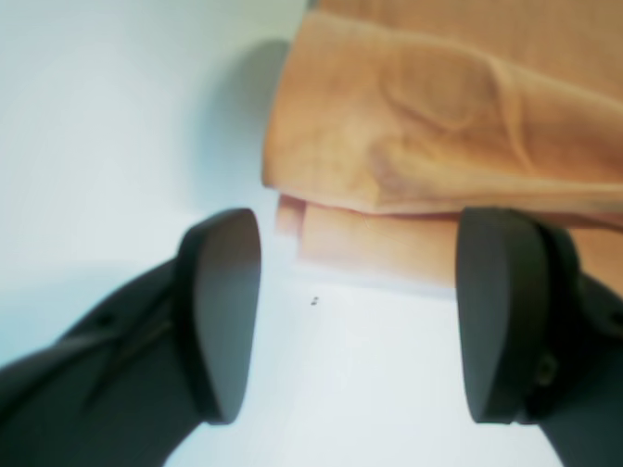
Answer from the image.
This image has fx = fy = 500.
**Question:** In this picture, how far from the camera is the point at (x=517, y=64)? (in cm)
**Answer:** Roughly 15.9 centimetres

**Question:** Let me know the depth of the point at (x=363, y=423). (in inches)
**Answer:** Roughly 5.8 inches

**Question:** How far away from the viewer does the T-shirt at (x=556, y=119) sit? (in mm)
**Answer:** Roughly 154 millimetres

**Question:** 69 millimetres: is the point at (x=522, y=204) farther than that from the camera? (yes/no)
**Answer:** Yes

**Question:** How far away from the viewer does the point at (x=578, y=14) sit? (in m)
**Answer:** Roughly 0.163 metres

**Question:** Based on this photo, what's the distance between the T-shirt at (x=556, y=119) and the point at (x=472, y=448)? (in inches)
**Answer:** Roughly 4.2 inches

